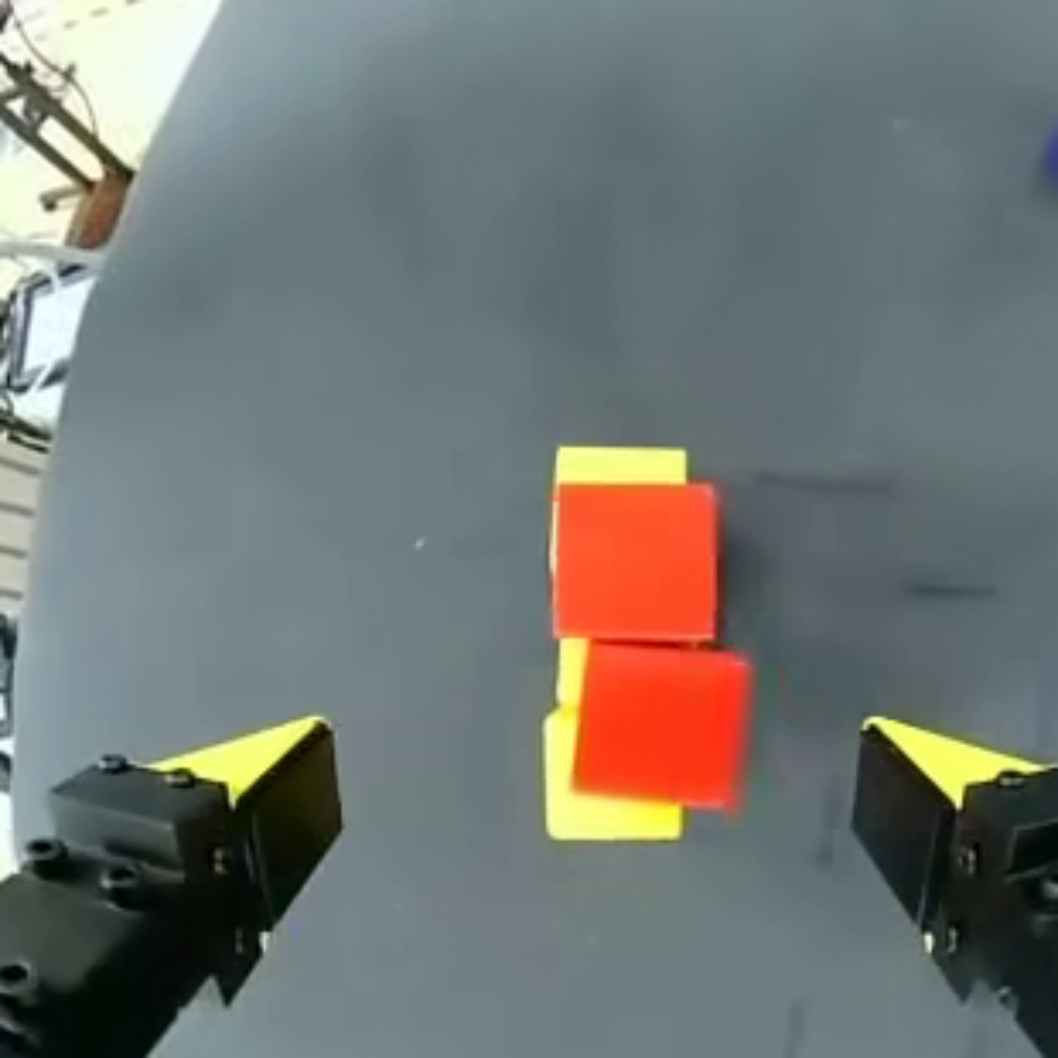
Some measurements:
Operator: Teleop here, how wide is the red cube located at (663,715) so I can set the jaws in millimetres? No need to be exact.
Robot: 31 mm, roughly.
